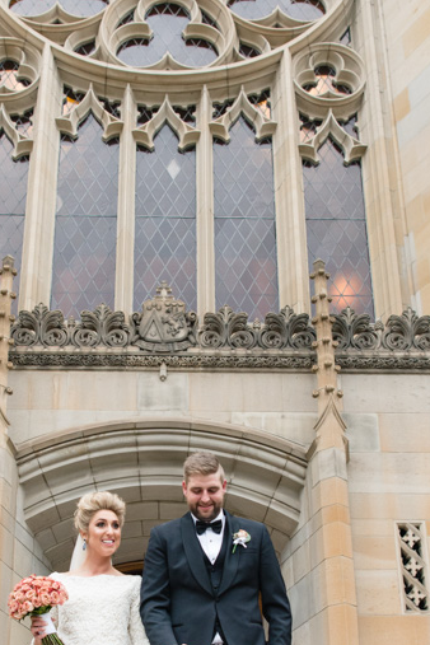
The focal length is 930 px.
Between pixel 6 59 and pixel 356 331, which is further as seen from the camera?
pixel 6 59

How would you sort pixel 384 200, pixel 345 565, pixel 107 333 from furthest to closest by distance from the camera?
pixel 384 200, pixel 107 333, pixel 345 565

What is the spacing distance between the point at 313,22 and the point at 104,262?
14.5 feet

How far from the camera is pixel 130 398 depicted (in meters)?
7.61

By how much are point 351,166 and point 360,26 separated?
2.07 metres

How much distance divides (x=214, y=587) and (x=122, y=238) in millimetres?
7036

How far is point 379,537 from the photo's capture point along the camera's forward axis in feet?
23.4

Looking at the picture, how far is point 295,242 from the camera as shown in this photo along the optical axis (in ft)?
34.7

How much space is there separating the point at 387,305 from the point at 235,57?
410cm

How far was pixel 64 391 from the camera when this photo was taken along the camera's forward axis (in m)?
7.59

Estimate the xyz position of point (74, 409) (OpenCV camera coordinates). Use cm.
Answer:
(-114, 70, 751)

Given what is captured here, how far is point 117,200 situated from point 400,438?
16.0 feet

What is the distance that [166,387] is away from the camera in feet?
25.2

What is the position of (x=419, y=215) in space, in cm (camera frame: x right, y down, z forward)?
(211, -109, 1005)

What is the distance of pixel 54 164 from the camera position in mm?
11204

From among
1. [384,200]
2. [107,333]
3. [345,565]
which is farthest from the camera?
[384,200]

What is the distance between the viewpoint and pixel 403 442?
7.55 meters

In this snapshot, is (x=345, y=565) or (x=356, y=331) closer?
(x=345, y=565)

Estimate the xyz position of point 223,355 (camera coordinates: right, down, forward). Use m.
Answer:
(0.07, 0.28, 7.80)

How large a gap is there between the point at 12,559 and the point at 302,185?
19.8 feet

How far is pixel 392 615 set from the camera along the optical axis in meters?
6.82

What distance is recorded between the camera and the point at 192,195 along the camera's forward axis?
440 inches

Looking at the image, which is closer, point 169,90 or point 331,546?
point 331,546
